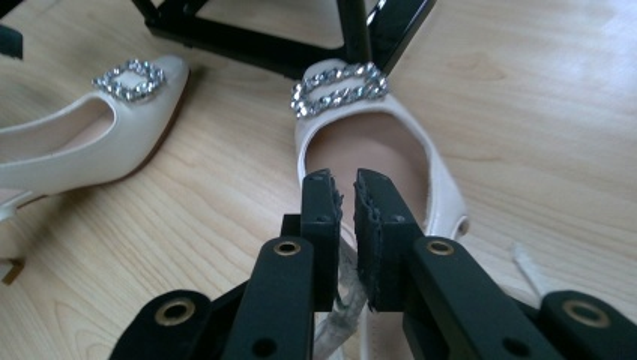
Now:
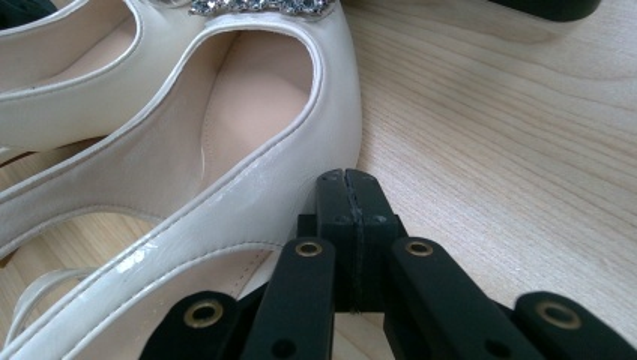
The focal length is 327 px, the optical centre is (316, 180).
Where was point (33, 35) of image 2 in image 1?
[47, 126]
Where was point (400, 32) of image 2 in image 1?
[277, 109]
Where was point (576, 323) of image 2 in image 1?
on the gripper
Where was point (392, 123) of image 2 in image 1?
[270, 162]
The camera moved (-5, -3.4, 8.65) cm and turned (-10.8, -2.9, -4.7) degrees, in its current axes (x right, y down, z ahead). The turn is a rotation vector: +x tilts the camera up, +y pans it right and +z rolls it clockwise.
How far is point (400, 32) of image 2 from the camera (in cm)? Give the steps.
Same point in image 1: (277, 109)
Lens distortion: small
Corrected for the turn = (277, 109) rotated by (10.8, 2.9, 4.7) degrees = (301, 39)
Parallax in x = 301 − 400 = -99 px
Pixels from centre = 301 − 316 = -15 px
Depth = (focal length × move right − pixels from centre × move ahead) / parallax = (327 × (-5) − (-15) × 8.65) / (-99) = (-1635 − (-129.75)) / (-99) = -1505.25 / (-99) = 15.2 cm
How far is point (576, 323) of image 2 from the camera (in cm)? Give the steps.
Same point in image 1: it moves with the camera, so can't triangulate
Depth ≈ 5.4 cm
